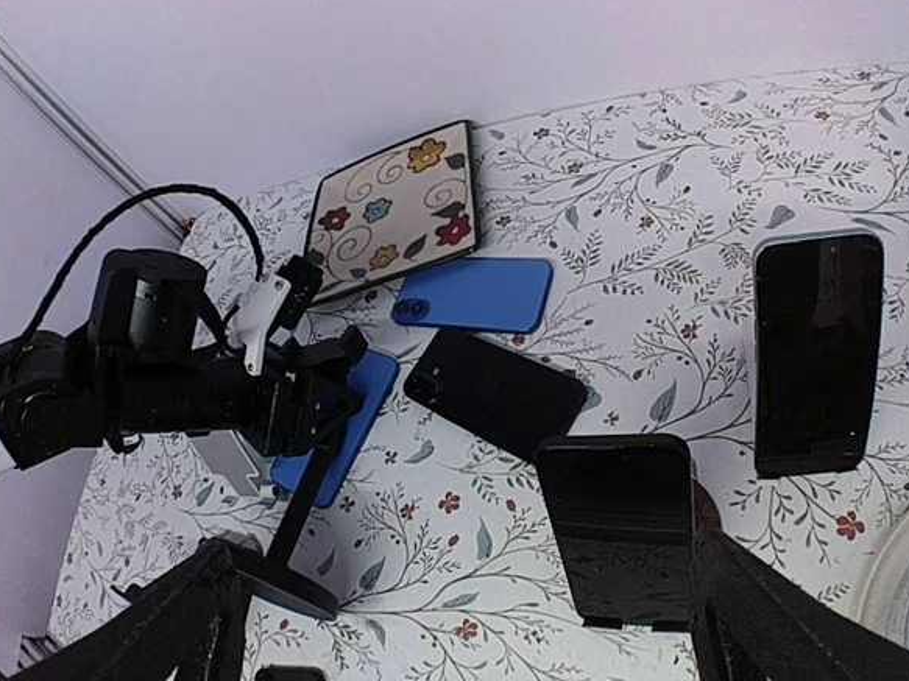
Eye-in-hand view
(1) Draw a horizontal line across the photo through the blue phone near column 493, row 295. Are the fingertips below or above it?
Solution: The fingertips appear below the blue phone near column 493, row 295 in the photo.
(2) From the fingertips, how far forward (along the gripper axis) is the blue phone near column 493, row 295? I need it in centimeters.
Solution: 35cm along the approach axis.
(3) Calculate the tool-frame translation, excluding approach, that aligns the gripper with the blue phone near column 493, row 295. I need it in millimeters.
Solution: Move the gripper 30mm right and 99mm down.
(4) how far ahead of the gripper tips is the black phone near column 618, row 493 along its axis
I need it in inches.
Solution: Roughly 4in.
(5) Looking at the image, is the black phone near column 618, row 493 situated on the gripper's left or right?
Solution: Going by the photo, right.
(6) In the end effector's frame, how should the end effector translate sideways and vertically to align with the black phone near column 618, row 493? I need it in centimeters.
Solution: The gripper should go 7cm right and 8cm down.
